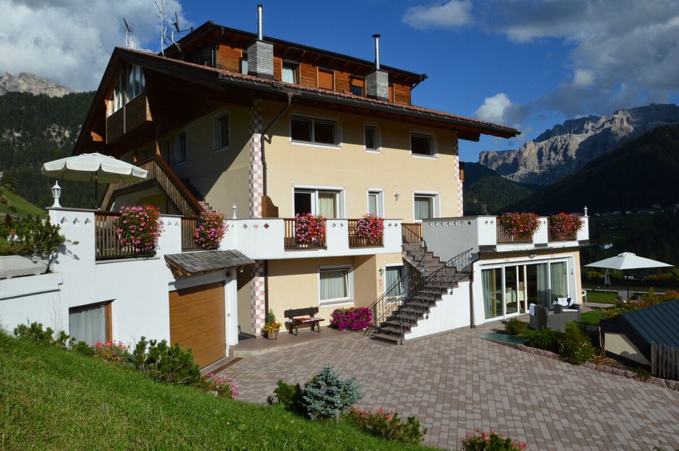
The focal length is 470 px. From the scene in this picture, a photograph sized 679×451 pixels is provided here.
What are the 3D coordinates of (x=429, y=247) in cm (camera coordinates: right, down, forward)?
(386, 94, 2020)

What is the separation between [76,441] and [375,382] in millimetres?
8034

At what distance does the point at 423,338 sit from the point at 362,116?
9.20 metres

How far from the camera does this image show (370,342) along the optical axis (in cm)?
1593

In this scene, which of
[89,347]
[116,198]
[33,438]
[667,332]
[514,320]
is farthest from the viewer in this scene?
[116,198]

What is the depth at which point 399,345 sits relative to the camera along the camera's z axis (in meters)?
15.3

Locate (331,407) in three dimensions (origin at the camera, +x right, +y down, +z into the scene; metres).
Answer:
(-0.12, 2.80, 7.23)

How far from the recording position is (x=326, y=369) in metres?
7.52

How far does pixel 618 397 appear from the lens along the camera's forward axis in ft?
34.5

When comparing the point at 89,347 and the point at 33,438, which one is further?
the point at 89,347

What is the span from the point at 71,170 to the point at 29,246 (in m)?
5.73

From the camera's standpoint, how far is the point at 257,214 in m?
16.3

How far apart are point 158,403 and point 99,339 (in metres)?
4.12

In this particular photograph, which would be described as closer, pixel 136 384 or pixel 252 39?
pixel 136 384

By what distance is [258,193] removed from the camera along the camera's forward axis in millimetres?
16344

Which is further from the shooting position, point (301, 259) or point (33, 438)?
point (301, 259)

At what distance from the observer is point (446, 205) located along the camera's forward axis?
22.2m

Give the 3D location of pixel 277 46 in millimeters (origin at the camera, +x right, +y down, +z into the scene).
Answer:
(-2559, -7395, 19375)

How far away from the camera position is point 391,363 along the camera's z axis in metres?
13.3

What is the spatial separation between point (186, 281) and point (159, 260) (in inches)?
51.9

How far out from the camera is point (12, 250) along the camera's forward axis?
7.22m

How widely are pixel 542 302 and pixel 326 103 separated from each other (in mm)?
13270

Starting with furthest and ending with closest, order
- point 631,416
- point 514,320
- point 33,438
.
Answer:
point 514,320, point 631,416, point 33,438
